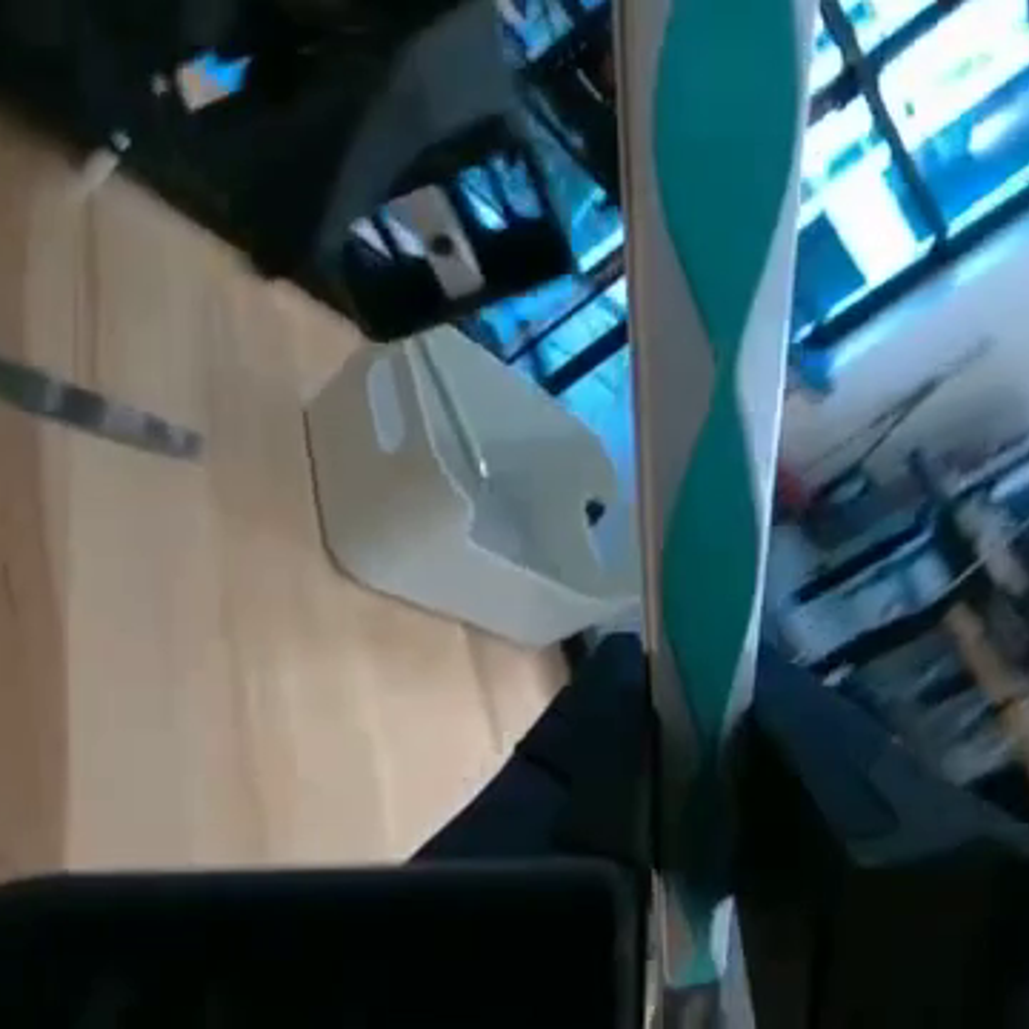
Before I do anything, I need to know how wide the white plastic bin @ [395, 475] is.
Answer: 202 millimeters
